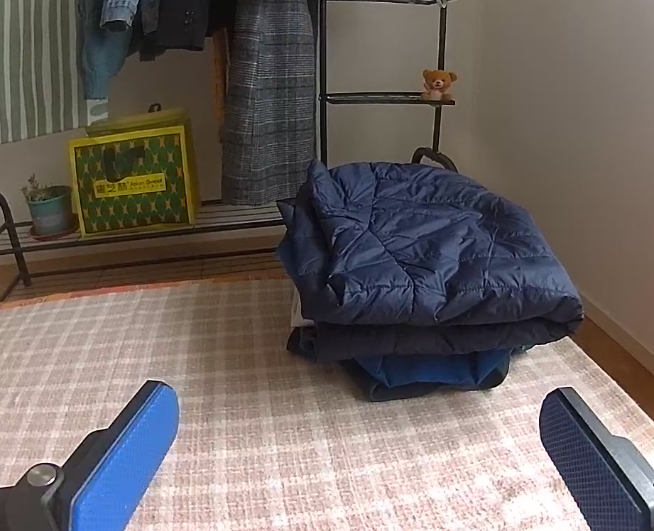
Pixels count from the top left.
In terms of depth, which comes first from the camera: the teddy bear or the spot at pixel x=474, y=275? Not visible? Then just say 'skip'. spot at pixel x=474, y=275
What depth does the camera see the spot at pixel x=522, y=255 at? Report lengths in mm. 438
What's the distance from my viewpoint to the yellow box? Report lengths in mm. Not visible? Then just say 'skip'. 1044
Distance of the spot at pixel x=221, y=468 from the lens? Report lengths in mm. 369
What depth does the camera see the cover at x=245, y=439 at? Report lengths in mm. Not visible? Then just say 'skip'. 404
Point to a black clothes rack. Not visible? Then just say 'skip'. x=325, y=47
